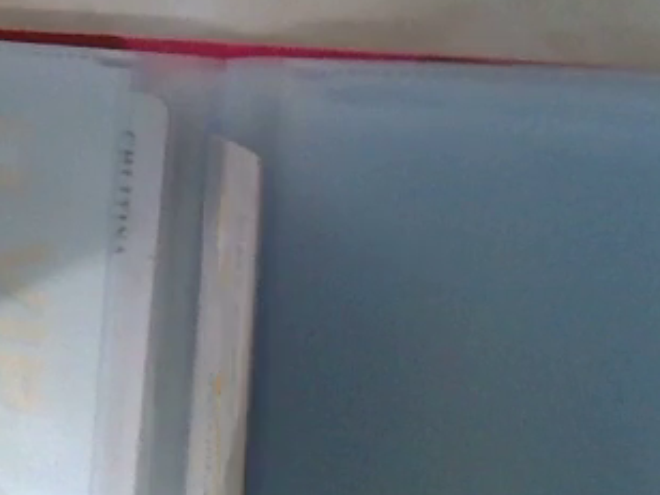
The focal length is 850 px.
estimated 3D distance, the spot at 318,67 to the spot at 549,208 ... 3 cm
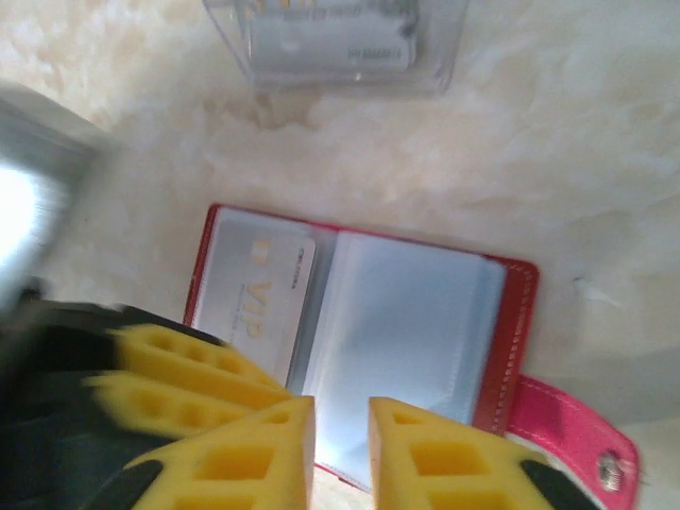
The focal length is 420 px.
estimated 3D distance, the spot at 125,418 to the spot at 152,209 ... 17 cm
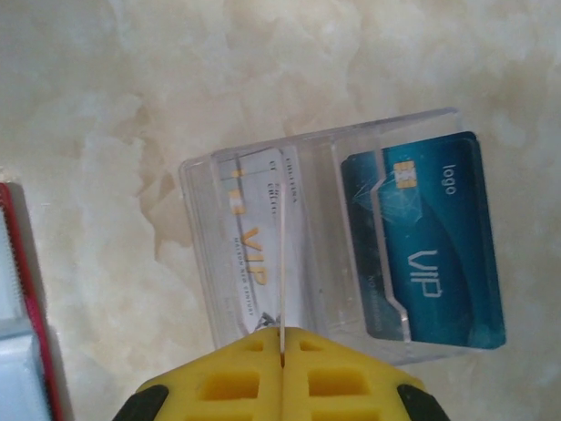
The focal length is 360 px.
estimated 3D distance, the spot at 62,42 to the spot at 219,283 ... 14 cm
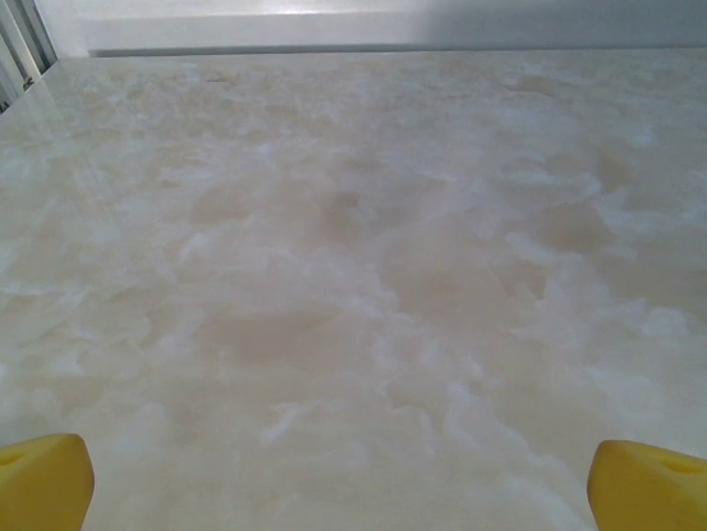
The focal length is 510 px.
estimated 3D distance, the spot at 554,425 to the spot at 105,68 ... 40 cm
